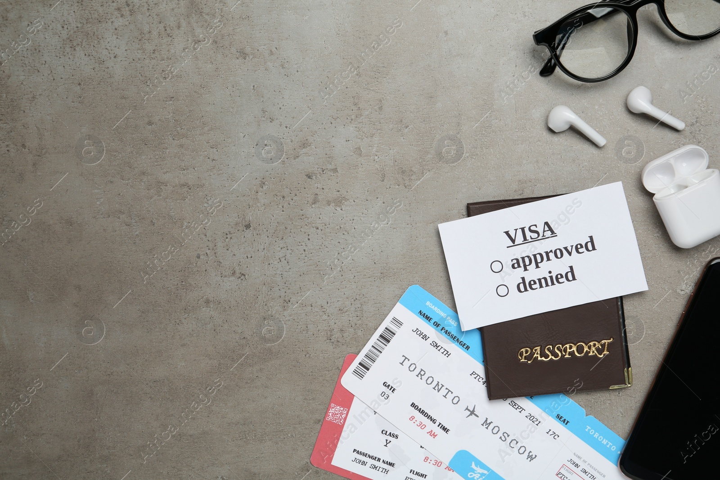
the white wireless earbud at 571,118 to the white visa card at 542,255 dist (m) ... 0.092
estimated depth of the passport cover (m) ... 0.301
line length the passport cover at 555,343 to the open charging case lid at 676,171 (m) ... 0.136
